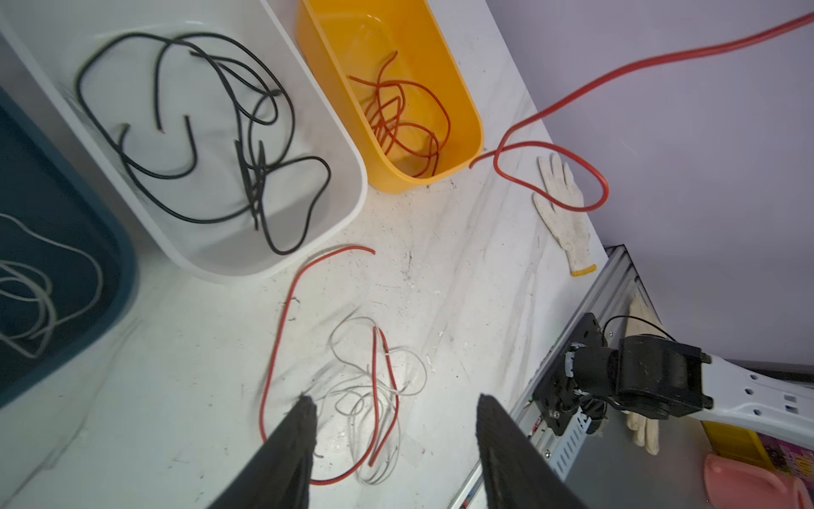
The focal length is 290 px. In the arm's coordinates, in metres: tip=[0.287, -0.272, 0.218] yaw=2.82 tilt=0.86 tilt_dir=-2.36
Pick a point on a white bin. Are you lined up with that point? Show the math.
White bin: pixel (230, 246)
Spot straight below the gripper: (295, 365)
Gap right in the image ≈ -0.065 m
Gap up in the image ≈ 0.096 m
Image right, in the arm's axes = (cos(yaw), sin(yaw)) = (cos(2.82), sin(2.82)) = (-0.949, 0.316)
Image up, in the arm's axes = (-sin(yaw), cos(yaw)) = (-0.316, -0.949)
Move = gap right * image right + gap up * image up = -0.065 * (-0.949, 0.316) + 0.096 * (-0.316, -0.949) = (0.031, -0.112) m
New position = tip + move = (0.287, -0.272) + (0.031, -0.112) = (0.318, -0.384) m
Distance to move = sqrt(0.031^2 + (-0.112)^2) = 0.116 m
Lined up (within 0.02 m)? 0.116 >= 0.02, so no
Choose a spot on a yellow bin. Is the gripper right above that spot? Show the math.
Yellow bin: pixel (352, 34)
Spot straight below the gripper: (295, 365)
Gap right in the image ≈ 0.032 m
Gap up in the image ≈ 0.365 m
Image right, in the arm's axes = (cos(yaw), sin(yaw)) = (cos(2.82), sin(2.82)) = (-0.949, 0.316)
Image up, in the arm's axes = (-sin(yaw), cos(yaw)) = (-0.316, -0.949)
Move = gap right * image right + gap up * image up = 0.032 * (-0.949, 0.316) + 0.365 * (-0.316, -0.949) = (-0.146, -0.336) m
New position = tip + move = (0.287, -0.272) + (-0.146, -0.336) = (0.141, -0.608) m
Distance to move = sqrt((-0.146)^2 + (-0.336)^2) = 0.366 m
Lined up (within 0.02 m)? 0.366 >= 0.02, so no
